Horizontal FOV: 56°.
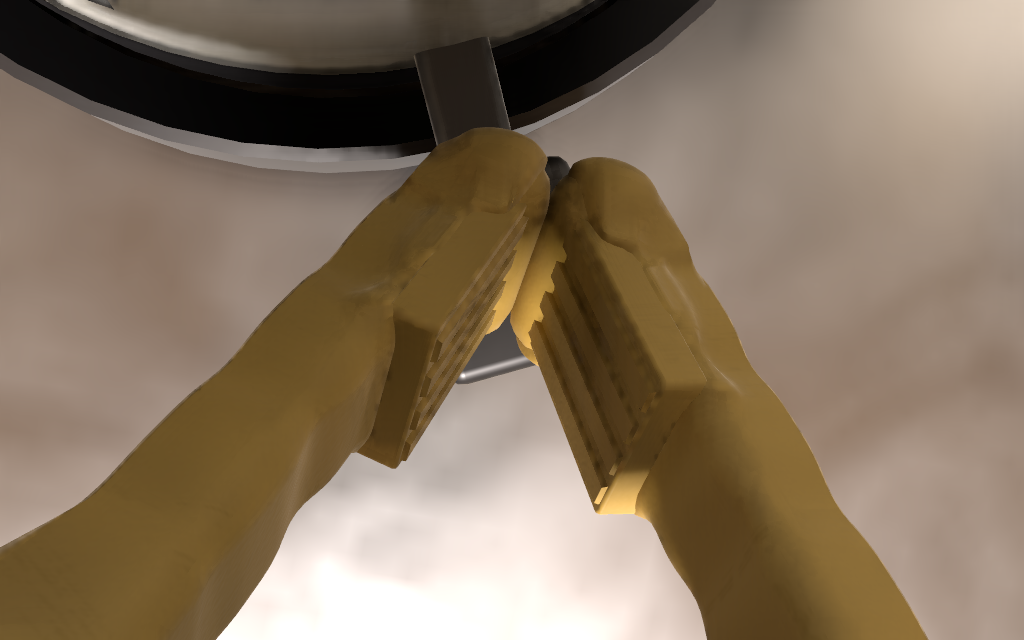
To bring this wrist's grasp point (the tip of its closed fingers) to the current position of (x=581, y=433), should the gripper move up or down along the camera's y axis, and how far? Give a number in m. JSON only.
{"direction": "down", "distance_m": 0.026}

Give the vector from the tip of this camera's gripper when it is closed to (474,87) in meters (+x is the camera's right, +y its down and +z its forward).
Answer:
(-0.008, -0.020, 0.002)

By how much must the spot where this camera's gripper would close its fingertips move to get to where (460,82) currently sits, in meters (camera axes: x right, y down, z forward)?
(-0.010, -0.021, 0.002)

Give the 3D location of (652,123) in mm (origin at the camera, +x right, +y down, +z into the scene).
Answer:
(26, -37, 181)

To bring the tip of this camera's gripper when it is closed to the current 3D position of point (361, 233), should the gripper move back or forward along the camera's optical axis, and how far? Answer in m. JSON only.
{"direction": "back", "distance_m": 0.029}

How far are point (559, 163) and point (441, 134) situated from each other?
18mm

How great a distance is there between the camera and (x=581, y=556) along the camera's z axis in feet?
0.607

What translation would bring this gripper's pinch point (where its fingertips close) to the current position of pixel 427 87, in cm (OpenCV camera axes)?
(-1.5, -2.0, 0.2)

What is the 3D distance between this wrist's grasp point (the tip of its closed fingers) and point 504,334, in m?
0.017

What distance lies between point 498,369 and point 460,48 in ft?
0.153

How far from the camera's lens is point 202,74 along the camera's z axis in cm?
15.7

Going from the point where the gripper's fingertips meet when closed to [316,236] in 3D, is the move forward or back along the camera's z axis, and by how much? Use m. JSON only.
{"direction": "forward", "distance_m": 0.039}

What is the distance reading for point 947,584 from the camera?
0.196 meters

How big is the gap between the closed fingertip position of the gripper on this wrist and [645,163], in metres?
0.054

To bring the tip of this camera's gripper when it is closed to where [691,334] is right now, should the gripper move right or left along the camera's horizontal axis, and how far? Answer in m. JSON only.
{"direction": "right", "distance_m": 0.017}

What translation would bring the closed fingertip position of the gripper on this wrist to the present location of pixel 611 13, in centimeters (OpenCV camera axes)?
(1.4, -3.9, 2.7)

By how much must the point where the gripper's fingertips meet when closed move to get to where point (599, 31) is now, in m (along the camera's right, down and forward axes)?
(0.012, -0.035, 0.026)

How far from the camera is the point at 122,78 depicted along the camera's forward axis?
0.150 meters

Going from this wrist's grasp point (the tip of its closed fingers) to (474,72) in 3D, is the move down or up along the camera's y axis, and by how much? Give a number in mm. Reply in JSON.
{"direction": "up", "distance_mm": 22}
